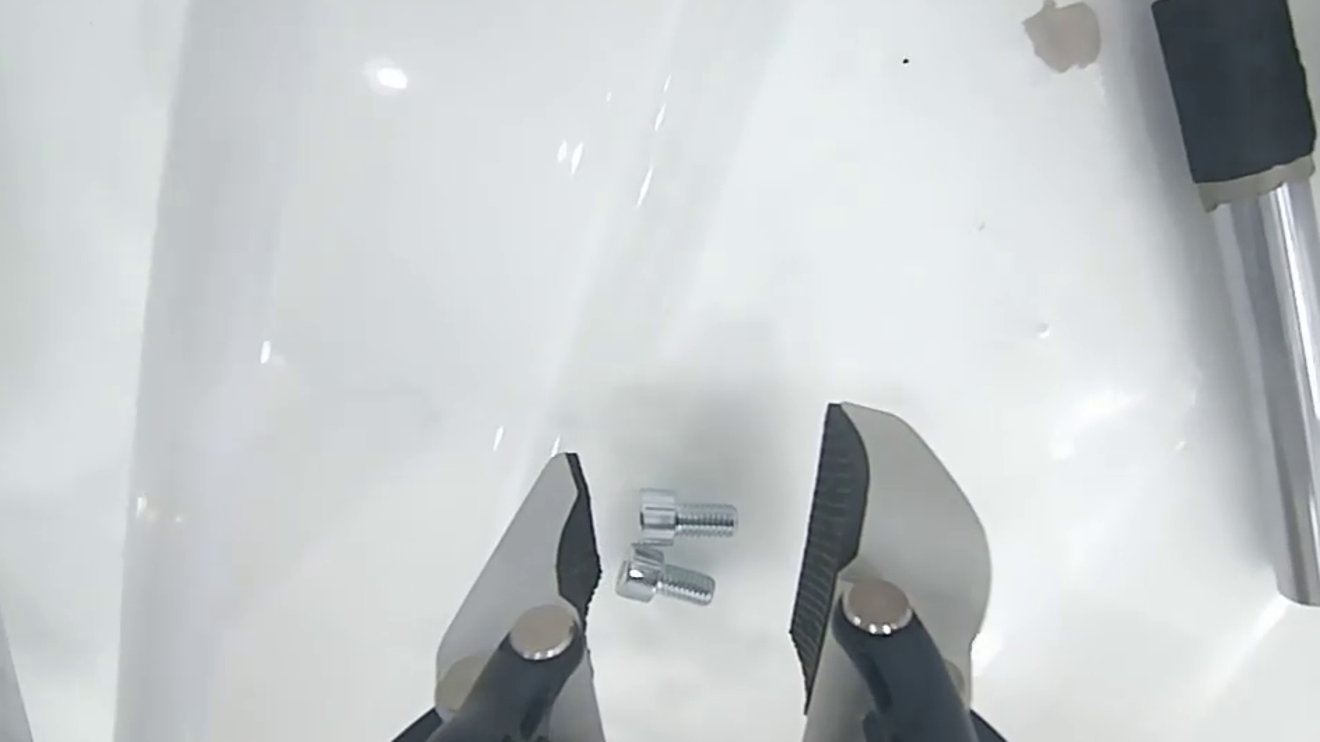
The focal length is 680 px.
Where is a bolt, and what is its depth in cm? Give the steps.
Pixel: (643, 576)
Opposite edges: (624, 566), (711, 596)
Span in the image = √((711 − 624)² + (596 − 566)²) = 92 px
Physical span ≈ 2.2 cm
Distance from the camera = focal length × physical span / span in the image = 680 × 2.2 / 92 = 16.3 cm
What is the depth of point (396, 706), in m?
0.178
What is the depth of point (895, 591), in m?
0.088
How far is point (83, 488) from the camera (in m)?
0.163
